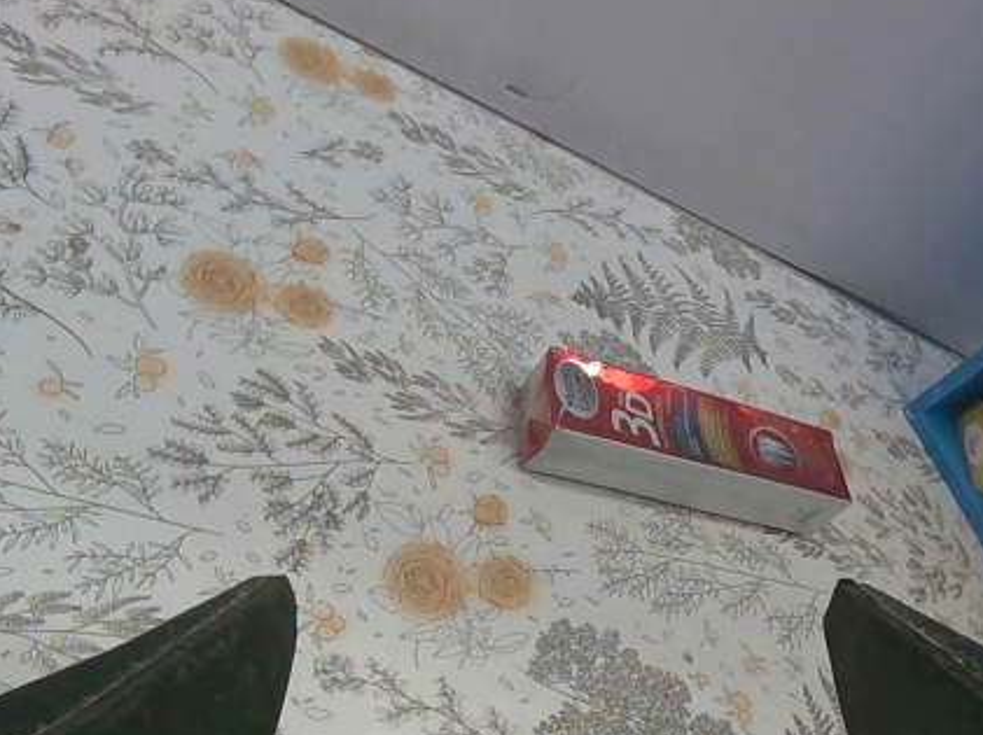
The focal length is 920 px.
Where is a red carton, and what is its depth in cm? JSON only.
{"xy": [617, 428], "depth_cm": 48.3}
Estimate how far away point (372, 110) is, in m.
0.574
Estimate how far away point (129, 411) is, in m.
0.395
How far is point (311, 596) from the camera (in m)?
0.394
